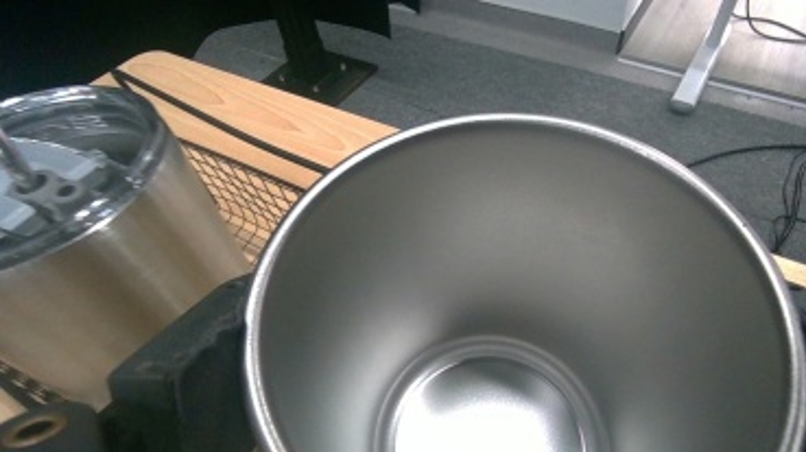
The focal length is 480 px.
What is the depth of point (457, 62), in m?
1.63
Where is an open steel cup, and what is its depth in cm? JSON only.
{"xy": [525, 328], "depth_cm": 11.3}
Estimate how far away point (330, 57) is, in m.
1.61
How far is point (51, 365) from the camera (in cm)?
15.5
